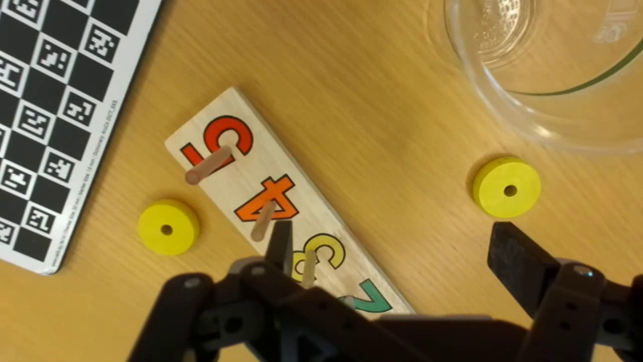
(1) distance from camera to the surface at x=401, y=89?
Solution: About 8.2 inches.
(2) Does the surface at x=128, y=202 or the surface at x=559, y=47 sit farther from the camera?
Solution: My answer is the surface at x=128, y=202.
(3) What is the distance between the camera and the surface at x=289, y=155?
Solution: 8.5 inches, roughly.
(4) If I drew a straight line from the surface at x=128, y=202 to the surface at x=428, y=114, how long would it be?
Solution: Roughly 7.7 inches.
